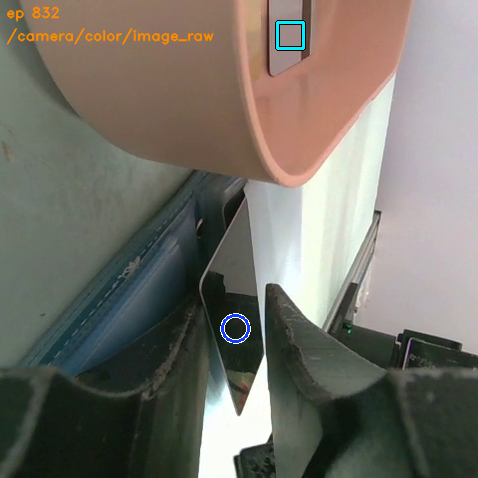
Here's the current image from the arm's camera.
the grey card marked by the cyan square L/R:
right
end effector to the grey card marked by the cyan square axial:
89mm
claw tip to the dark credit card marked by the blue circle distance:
14mm
